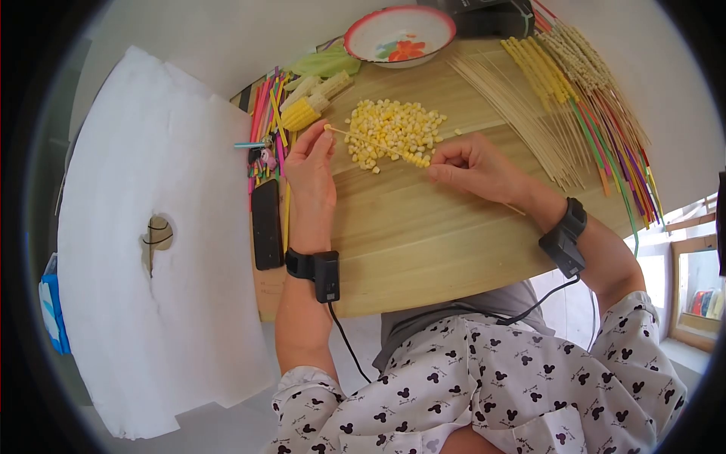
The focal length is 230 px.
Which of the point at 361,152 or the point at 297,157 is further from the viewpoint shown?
the point at 361,152

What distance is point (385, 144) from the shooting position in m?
0.341

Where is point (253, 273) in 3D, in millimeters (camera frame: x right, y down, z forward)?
(-248, 95, 391)

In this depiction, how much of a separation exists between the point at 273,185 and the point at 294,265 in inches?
6.99

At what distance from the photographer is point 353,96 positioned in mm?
387

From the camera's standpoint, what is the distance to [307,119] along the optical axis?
37.2 centimetres

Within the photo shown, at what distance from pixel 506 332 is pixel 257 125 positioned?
1.973ft

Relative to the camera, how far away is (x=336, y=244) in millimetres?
365

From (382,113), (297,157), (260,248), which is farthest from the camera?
(260,248)

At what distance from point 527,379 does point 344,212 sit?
349mm

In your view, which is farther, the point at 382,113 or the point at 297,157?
the point at 382,113

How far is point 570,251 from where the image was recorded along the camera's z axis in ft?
0.624

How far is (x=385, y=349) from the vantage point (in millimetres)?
456

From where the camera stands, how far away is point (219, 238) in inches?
13.68

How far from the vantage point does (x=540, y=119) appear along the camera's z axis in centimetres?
28.0

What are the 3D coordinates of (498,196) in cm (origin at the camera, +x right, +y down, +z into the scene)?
(13.0, -3.1, 23.5)

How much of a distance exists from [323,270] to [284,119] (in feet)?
0.954

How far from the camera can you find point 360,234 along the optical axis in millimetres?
352

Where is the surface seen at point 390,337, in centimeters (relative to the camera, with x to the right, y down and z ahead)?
(1.9, 24.6, 46.4)

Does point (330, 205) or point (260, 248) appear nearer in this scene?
point (330, 205)

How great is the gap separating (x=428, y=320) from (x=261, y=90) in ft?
2.169

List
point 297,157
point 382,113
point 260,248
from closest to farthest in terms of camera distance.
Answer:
point 297,157 → point 382,113 → point 260,248

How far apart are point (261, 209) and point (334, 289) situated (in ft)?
0.759
